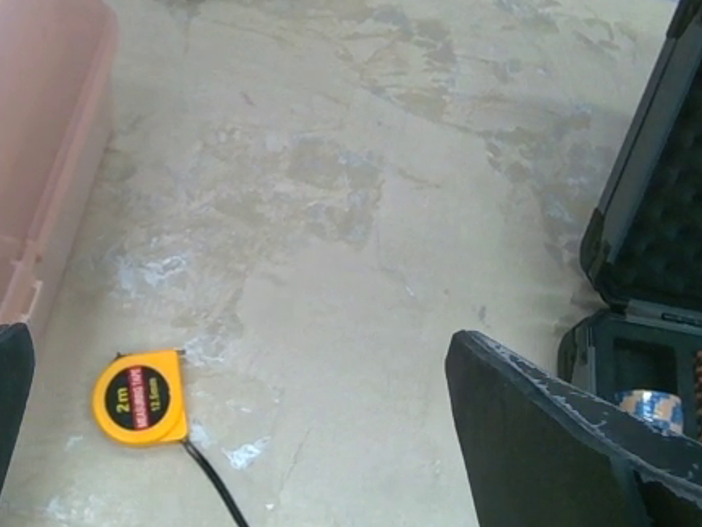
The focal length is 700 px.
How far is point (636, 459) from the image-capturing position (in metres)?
0.085

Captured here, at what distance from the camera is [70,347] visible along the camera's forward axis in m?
0.445

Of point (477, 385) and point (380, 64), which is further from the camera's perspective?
point (380, 64)

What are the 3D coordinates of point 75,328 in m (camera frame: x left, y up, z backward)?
(0.184, -0.043, -0.450)

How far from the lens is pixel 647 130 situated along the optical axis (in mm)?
444

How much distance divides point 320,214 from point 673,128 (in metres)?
0.233

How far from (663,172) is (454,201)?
0.145m

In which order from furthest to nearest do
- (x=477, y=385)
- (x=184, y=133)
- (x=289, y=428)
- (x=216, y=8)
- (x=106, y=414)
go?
(x=216, y=8), (x=184, y=133), (x=289, y=428), (x=106, y=414), (x=477, y=385)

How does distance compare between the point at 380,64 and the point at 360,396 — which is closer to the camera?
the point at 360,396

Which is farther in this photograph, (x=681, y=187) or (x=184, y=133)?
(x=184, y=133)

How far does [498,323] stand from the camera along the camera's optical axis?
0.511 metres

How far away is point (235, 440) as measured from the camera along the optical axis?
0.446m

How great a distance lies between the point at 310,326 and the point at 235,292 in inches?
2.22

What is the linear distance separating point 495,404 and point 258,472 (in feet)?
1.141

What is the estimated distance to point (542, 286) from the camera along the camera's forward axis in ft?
1.734

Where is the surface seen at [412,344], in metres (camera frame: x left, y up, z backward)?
(-0.041, -0.055, -0.493)

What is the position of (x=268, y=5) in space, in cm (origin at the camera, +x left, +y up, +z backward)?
(7.0, 21.8, -57.7)

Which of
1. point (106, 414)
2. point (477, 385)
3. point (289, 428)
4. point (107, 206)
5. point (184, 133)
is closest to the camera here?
point (477, 385)

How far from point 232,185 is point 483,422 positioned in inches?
16.03

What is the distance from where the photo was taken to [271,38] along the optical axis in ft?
1.854

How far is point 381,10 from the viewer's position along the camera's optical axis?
59.6 centimetres

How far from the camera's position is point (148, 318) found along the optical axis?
46.2cm

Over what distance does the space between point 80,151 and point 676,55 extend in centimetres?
35.2
